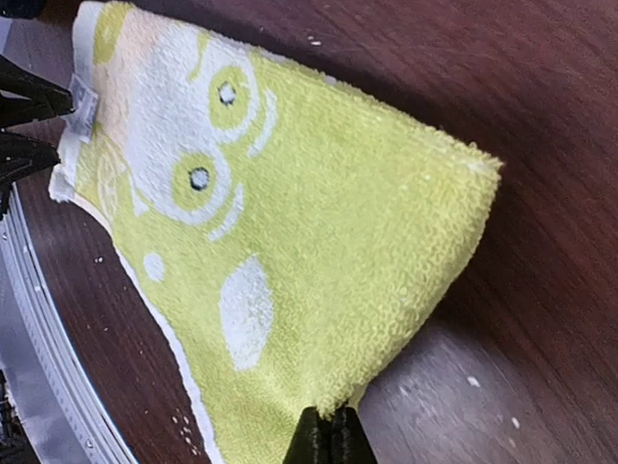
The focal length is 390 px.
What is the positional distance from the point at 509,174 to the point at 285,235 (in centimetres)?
7.3

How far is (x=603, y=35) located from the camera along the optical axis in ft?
0.254

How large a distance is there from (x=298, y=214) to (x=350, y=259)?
27 millimetres

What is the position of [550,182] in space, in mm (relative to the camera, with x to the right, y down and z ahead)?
(68, -14, 93)

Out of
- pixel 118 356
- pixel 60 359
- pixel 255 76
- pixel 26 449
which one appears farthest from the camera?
pixel 26 449

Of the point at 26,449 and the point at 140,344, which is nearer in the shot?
the point at 140,344

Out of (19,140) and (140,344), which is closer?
(19,140)

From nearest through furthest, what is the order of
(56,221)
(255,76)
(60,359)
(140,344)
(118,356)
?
(255,76) → (140,344) → (118,356) → (56,221) → (60,359)

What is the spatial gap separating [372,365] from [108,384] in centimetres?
25.5

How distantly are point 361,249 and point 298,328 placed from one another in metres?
0.039

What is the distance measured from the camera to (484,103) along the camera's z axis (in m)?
0.101

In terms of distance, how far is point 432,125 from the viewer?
0.111 m

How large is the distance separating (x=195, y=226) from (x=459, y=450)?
133 millimetres

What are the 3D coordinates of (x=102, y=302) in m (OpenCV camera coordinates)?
(-0.145, 0.050, 0.241)

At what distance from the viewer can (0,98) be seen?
17.6 cm

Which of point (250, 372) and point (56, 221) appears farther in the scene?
point (56, 221)

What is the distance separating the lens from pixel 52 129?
272mm

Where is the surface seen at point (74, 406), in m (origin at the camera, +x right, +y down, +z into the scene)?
(-0.242, 0.180, 0.317)

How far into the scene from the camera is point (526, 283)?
10.0cm

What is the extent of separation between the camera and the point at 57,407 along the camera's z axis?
362 mm

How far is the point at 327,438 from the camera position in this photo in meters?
0.078

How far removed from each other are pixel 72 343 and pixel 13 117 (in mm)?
206

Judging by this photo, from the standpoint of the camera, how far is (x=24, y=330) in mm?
392
